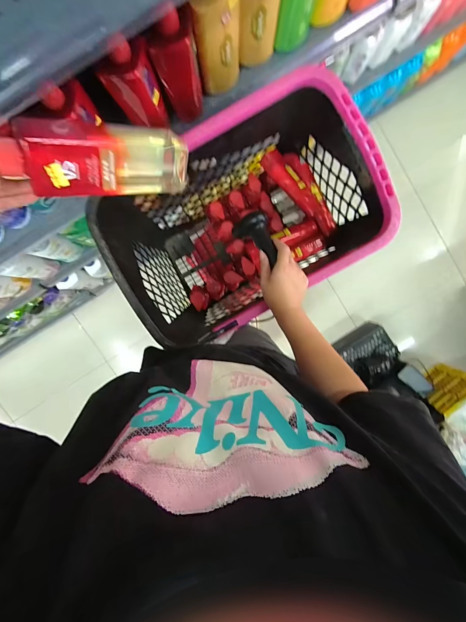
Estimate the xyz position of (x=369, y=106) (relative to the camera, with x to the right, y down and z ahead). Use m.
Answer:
(0.520, -0.778, 1.090)

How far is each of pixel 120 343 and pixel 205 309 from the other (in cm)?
87.9

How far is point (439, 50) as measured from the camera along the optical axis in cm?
101.2

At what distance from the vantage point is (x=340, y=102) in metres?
0.546

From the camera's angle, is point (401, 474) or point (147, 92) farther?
point (147, 92)

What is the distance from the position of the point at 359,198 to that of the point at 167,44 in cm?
46.3

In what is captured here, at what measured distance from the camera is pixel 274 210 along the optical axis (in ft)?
2.579

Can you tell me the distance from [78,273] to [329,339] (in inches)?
48.22

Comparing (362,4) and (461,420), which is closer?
(362,4)

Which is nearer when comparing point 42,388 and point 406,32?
point 406,32

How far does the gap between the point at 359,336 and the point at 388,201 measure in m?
0.929

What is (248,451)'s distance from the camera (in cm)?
26.8

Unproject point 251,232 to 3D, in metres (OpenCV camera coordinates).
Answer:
(0.039, -0.165, 0.603)

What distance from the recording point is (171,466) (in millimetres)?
257

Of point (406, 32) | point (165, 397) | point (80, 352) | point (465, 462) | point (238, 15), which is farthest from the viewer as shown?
point (80, 352)

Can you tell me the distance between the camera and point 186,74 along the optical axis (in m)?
0.520

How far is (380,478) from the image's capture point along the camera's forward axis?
0.250 metres

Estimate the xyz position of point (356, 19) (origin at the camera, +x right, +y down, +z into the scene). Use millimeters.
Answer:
(272, -640, 631)

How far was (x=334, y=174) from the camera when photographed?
2.253 feet

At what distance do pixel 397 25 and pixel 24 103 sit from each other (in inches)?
39.35

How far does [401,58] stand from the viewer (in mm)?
938

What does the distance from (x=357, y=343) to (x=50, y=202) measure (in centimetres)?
130.4

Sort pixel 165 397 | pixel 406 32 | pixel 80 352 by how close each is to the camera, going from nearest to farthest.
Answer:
pixel 165 397
pixel 406 32
pixel 80 352
